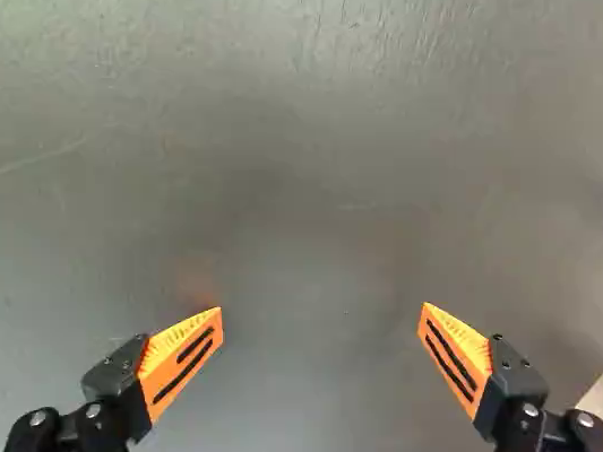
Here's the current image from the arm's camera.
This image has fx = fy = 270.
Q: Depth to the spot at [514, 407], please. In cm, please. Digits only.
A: 9.5
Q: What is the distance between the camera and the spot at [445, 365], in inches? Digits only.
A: 5.5
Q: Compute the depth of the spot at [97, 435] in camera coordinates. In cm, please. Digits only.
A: 8.1
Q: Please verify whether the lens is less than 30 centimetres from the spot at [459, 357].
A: Yes
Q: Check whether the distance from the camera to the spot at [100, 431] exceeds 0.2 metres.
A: No
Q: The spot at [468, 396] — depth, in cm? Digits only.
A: 11.5
